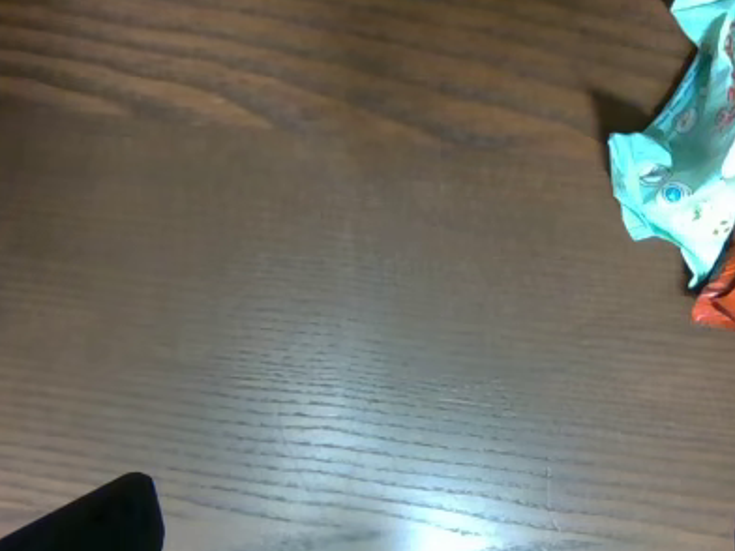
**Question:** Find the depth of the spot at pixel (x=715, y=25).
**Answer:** It's roughly 22.0 cm from the lens.

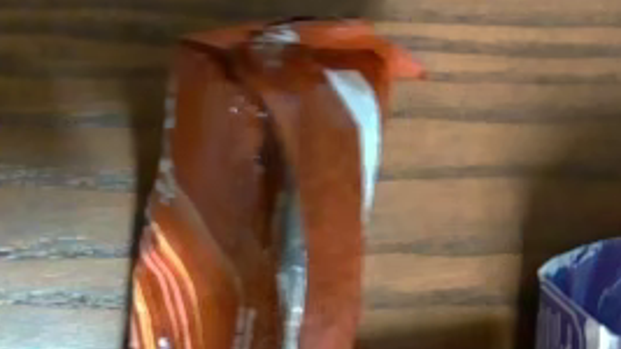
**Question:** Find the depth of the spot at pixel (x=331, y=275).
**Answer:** It's roughly 10.2 cm from the lens.

